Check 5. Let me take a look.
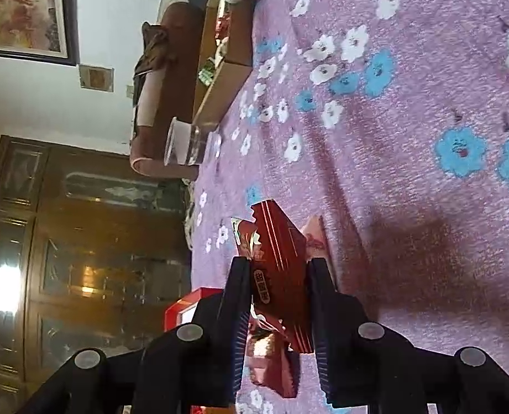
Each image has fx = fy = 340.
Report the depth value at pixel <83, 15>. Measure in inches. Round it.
66 inches
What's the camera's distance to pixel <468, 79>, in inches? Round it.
4 inches
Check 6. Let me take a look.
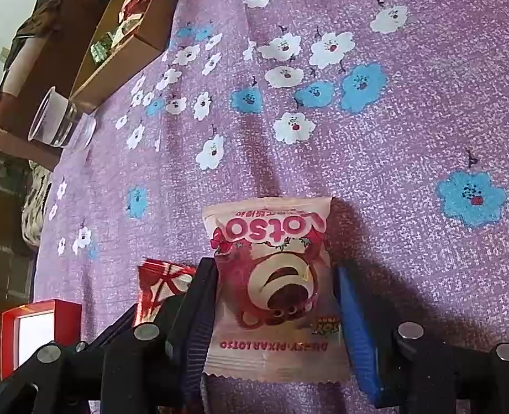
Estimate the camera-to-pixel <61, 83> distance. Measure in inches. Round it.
47 inches
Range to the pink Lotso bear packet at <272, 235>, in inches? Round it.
5 inches
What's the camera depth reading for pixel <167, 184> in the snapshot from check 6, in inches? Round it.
9 inches
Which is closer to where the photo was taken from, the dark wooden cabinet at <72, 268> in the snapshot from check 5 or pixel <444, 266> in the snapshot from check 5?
Pixel <444, 266> in the snapshot from check 5
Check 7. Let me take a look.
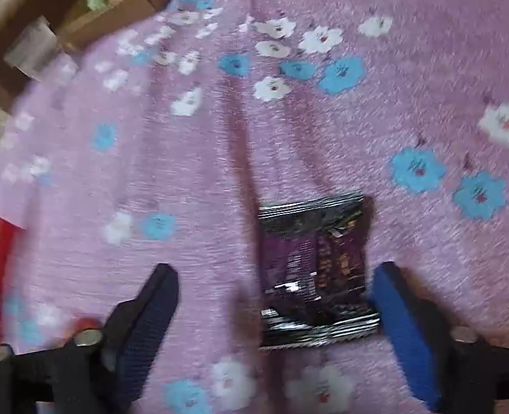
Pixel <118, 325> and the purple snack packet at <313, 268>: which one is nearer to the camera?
Pixel <118, 325>
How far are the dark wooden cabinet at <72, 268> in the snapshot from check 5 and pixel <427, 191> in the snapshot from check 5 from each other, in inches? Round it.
129 inches
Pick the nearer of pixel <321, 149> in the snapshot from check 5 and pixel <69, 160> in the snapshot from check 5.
Pixel <321, 149> in the snapshot from check 5
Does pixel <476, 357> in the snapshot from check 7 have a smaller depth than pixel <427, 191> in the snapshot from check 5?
Yes
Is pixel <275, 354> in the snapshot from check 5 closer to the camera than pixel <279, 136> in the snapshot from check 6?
No
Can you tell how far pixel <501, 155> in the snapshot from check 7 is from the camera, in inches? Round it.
5 inches
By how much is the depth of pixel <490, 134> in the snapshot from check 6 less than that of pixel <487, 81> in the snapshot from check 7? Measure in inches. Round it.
1 inch
